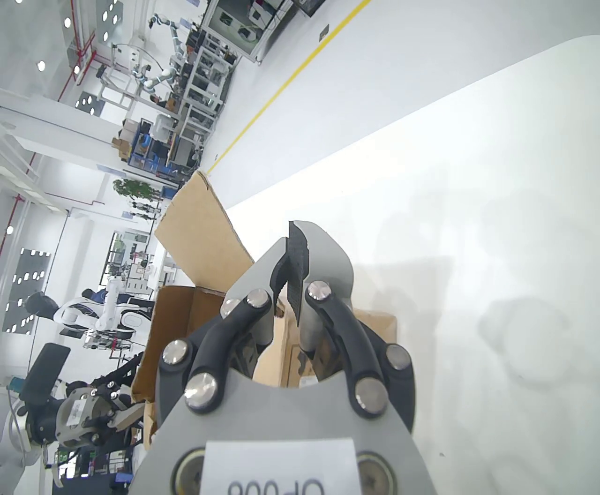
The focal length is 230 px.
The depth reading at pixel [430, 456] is 19.7 cm.
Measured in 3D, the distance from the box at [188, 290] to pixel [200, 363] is 39.1 cm.
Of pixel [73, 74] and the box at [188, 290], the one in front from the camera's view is the box at [188, 290].
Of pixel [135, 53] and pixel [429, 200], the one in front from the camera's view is pixel [429, 200].
